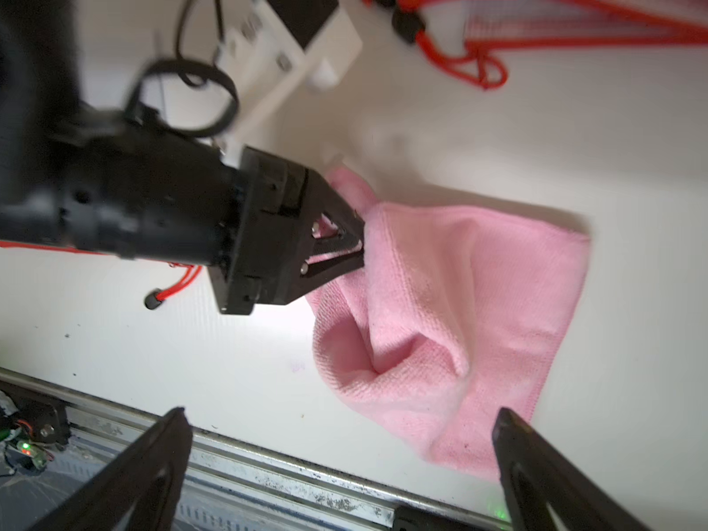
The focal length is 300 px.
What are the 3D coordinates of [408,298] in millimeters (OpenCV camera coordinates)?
(30, 17, 167)

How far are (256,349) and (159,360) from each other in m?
0.117

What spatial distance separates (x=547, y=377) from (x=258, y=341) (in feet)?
0.771

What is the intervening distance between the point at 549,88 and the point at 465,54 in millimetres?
54

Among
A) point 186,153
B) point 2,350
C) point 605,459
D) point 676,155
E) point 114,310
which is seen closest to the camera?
point 186,153

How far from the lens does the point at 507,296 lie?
0.726 feet

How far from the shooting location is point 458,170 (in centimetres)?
20.9

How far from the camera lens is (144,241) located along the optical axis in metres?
0.120

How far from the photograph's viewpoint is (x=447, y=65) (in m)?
0.194

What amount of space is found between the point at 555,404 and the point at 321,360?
182 mm

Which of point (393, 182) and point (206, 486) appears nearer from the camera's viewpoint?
point (393, 182)

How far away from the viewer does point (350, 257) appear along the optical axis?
7.18 inches

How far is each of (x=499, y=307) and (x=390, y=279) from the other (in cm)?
10.2

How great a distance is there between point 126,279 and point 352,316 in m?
0.236

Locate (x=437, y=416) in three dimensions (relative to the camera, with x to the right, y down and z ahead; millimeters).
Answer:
(54, 92, 199)

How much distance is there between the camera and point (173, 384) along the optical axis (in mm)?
303

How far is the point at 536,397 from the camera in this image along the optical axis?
23.5 cm

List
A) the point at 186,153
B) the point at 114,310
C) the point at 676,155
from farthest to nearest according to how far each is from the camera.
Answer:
the point at 114,310
the point at 676,155
the point at 186,153

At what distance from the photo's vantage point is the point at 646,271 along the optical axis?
0.206 metres

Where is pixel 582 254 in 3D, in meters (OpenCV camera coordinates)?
(0.150, -0.007, 0.207)

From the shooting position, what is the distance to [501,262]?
0.216 meters

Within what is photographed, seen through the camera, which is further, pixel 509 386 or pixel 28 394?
pixel 28 394
